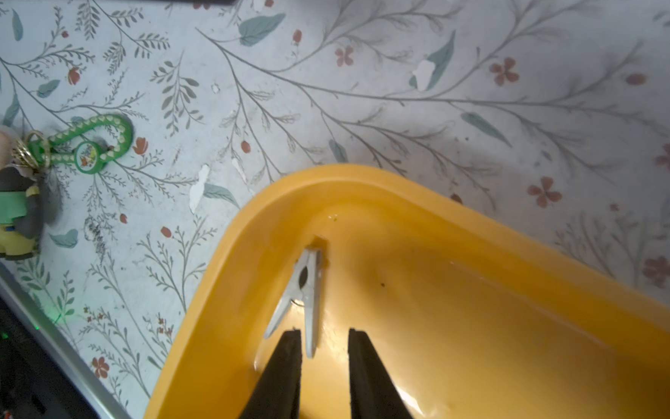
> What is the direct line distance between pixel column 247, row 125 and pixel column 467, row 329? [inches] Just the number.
6.6
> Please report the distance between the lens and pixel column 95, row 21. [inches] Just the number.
7.0
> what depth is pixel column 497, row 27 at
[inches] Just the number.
5.5
